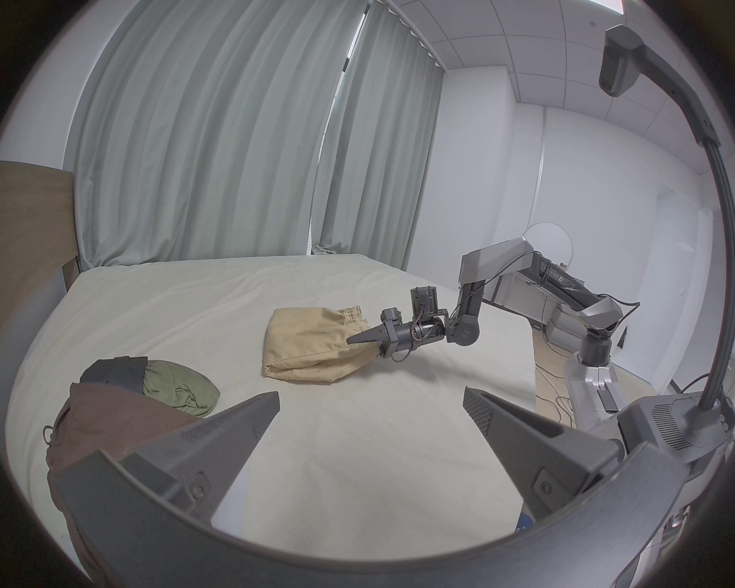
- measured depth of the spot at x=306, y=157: 112.3 centimeters.
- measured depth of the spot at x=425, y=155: 190.6 centimeters.
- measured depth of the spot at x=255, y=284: 73.1 centimeters.
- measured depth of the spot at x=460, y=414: 33.6 centimeters.
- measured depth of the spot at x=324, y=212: 141.6 centimeters.
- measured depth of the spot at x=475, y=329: 38.2 centimeters.
